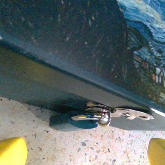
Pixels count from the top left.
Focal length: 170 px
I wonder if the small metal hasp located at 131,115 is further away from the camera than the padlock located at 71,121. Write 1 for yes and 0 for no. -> 0
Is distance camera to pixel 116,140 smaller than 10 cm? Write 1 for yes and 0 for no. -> 0
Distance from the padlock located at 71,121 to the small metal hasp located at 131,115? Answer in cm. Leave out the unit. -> 3.8
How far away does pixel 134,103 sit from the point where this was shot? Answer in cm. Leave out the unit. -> 6.7
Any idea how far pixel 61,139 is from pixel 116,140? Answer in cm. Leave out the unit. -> 5.9
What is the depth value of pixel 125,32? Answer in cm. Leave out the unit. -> 6.9
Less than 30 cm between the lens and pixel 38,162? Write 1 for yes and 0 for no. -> 1
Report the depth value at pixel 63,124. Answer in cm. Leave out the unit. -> 10.6
